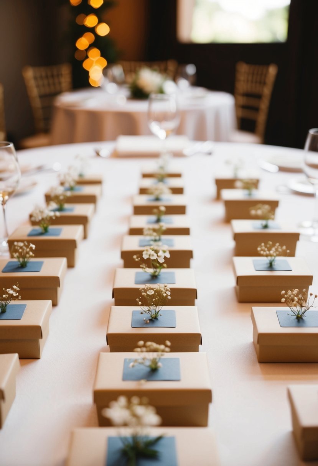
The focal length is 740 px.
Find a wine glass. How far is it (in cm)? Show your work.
Location: (162, 115)
Edges: (162, 94), (164, 153)
Size in the image = √((164 - 162)² + (153 - 94)²) = 59 px
Real size ≈ 18.1 cm
Depth = focal length · real size / size in the image = 740 · 18.1 / 59 = 227.0 cm
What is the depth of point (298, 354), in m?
1.35
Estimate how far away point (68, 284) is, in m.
1.60
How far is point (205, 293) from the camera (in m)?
1.56
